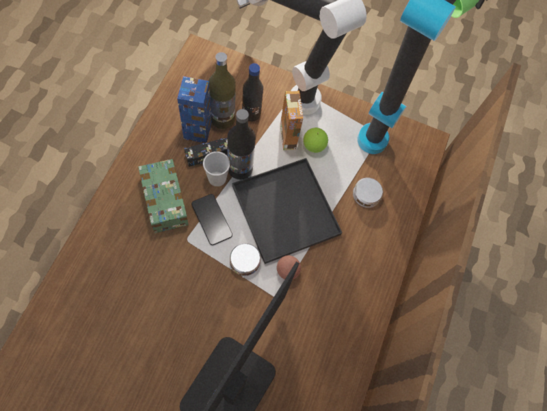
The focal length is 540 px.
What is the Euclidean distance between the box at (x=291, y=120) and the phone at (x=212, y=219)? It's about 0.4 m.
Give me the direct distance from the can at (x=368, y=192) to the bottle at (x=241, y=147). approx 0.4 m
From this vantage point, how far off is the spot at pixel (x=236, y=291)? About 1.5 m.
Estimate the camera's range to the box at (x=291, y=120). Its depth is about 1.5 m.
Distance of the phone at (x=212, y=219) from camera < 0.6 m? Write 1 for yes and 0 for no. 0
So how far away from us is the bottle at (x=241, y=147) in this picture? The camera is 1.4 m from the bottle at (x=241, y=147).
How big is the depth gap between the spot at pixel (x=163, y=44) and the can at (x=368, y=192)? Just about 0.9 m.
